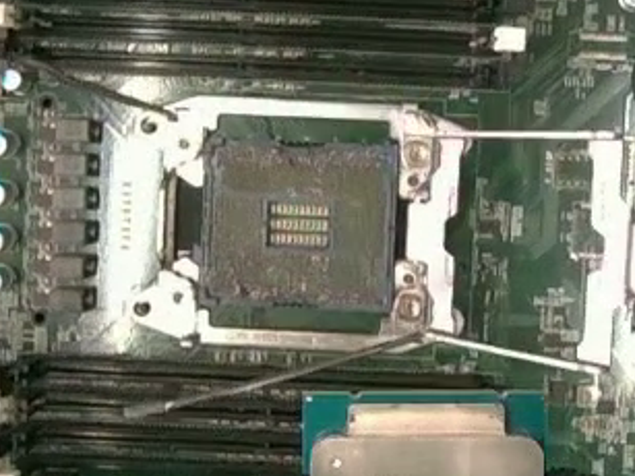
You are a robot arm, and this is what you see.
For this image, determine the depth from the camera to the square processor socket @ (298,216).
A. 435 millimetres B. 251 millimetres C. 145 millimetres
B
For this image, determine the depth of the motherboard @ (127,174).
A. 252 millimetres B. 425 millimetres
A
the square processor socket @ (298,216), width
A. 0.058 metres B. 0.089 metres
A
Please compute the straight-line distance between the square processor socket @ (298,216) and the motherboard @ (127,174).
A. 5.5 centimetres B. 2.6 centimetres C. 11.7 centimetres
A
